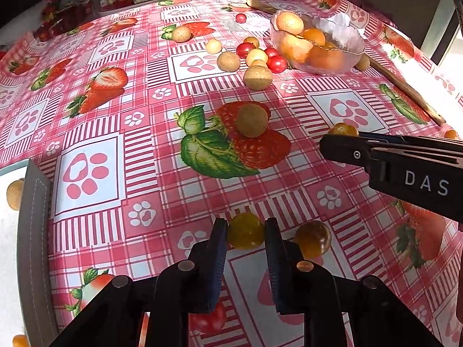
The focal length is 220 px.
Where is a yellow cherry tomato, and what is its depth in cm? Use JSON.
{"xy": [244, 227], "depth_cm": 11.4}
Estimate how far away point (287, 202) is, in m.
0.145
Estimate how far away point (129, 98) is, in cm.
19.2
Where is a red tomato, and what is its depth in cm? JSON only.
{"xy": [211, 323], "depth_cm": 9.6}
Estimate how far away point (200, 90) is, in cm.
20.2
